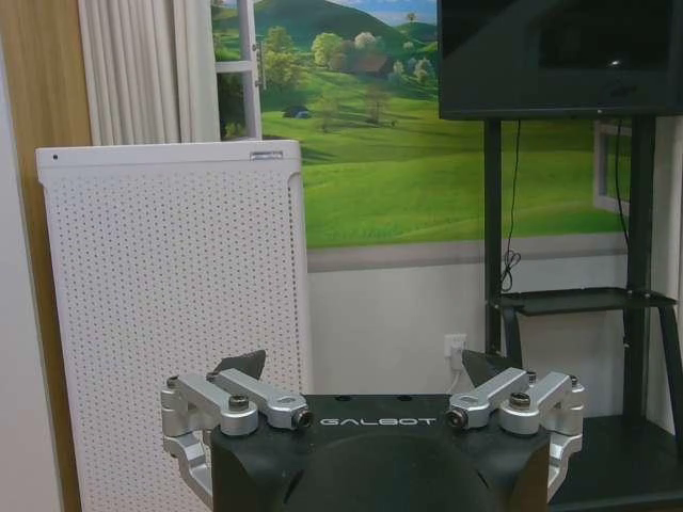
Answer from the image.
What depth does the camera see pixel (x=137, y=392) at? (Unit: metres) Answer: about 0.962 m
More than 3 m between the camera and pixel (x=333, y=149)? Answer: nope
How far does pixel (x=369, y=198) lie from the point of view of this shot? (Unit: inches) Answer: about 57.9 in
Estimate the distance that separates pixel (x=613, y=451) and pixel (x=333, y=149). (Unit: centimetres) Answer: about 136.6 cm
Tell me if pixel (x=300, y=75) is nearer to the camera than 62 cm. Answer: nope
